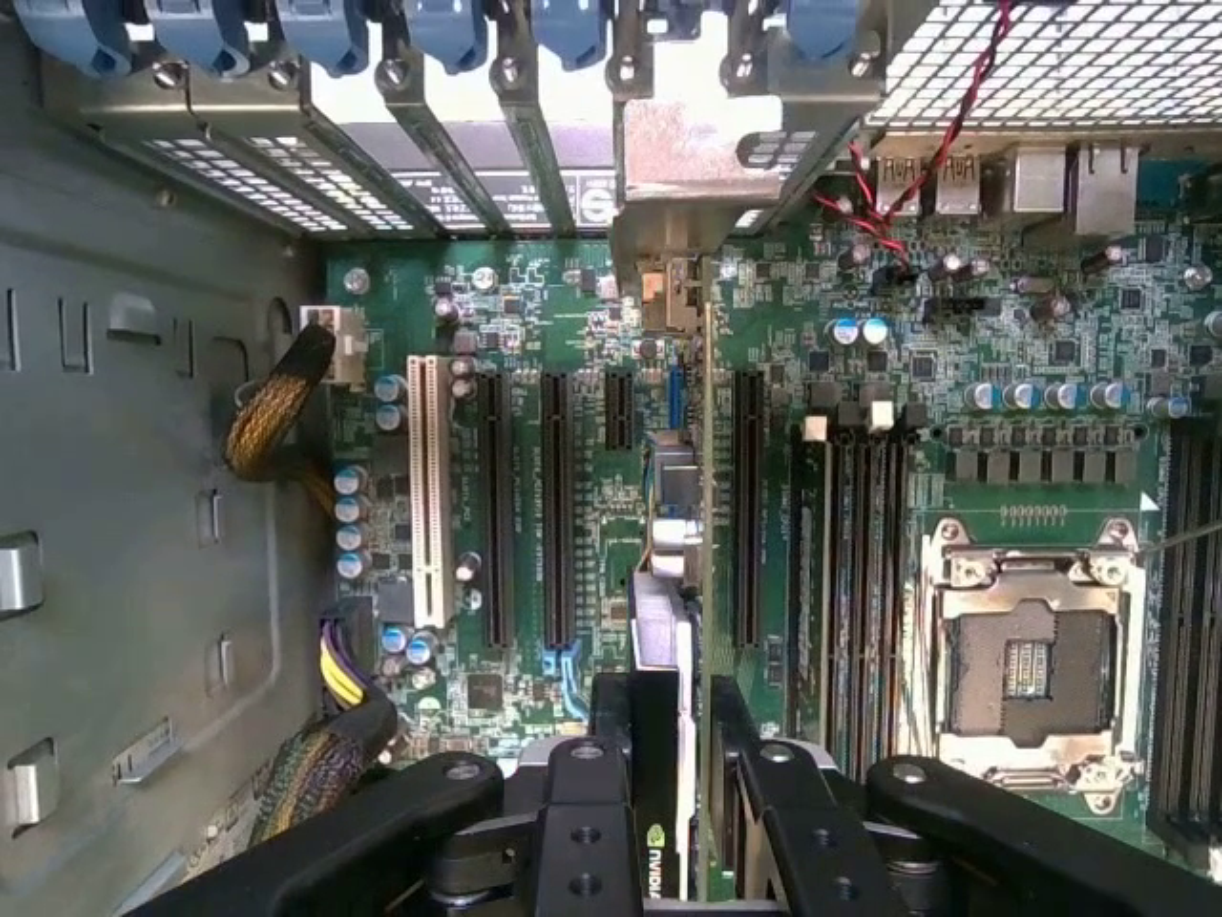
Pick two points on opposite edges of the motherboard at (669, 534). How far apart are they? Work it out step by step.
Actual size: about 27.0 cm
Edge pixels: (337, 534), (1163, 534)
Size in the image = 1163 - 337 = 826 px
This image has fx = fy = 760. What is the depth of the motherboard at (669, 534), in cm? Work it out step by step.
Depth = focal length * actual size / size in the image = 760 * 27.0 / 826 = 24.8 cm
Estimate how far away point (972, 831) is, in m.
0.091
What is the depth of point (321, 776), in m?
0.179
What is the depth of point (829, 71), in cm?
13.0
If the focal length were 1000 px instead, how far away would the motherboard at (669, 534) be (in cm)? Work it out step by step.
Depth = focal length * actual size / size in the image = 1000 * 27.0 / 826 = 32.7 cm
